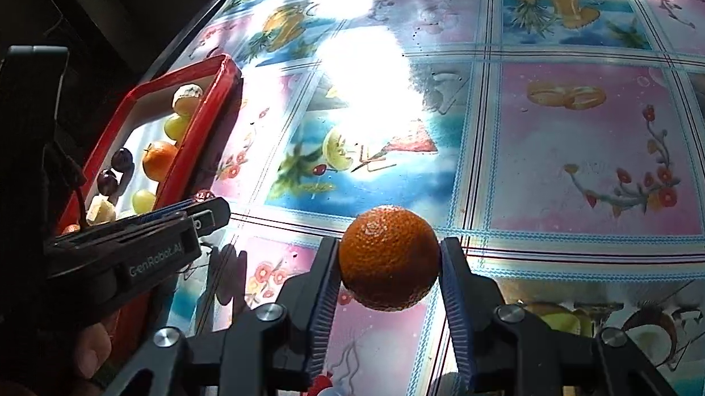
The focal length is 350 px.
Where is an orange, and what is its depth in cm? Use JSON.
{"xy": [390, 258], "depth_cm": 10.1}
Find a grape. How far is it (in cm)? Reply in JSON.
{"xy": [106, 182], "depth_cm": 27.7}
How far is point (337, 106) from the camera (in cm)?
25.4
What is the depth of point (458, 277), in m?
0.093
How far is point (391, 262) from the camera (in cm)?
10.0
